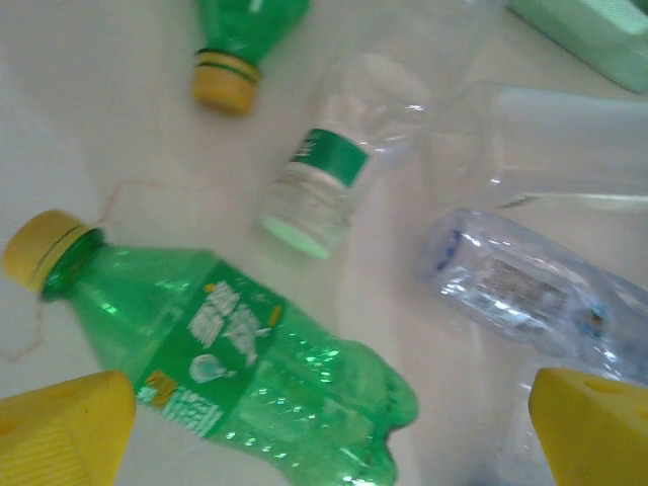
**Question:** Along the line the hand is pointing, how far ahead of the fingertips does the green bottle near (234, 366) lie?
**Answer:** 30 mm

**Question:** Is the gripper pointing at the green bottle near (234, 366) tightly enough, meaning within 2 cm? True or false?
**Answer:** false

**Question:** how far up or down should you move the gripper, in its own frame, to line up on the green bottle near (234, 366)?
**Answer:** down by 20 mm

